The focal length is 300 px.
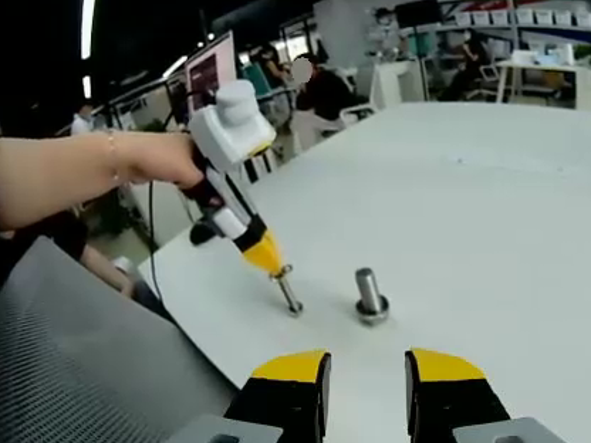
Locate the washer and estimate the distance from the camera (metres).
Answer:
(372, 317), 0.298 metres

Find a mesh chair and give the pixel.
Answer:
(81,405)

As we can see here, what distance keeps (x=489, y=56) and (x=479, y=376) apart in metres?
5.702

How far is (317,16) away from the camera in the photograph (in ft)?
16.824

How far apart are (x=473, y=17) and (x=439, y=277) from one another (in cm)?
577.9

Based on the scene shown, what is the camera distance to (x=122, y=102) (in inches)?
179.72

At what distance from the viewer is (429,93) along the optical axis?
3982mm

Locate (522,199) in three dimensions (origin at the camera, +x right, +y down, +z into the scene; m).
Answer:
(0.367, -0.036, 0.389)

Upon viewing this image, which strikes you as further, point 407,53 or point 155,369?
point 407,53

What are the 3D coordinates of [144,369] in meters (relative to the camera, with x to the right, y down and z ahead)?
(-0.167, 0.151, 0.258)

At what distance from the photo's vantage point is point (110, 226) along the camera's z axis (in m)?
3.270

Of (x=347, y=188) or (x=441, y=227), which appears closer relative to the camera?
(x=441, y=227)

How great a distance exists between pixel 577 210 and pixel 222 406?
563 millimetres

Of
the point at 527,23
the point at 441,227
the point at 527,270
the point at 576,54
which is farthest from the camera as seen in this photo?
the point at 527,23

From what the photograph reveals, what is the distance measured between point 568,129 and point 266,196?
2.810 feet

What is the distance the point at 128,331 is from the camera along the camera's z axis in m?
0.304

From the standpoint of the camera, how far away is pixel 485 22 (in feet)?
11.808

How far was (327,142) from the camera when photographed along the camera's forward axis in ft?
3.147

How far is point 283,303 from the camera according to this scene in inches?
15.18
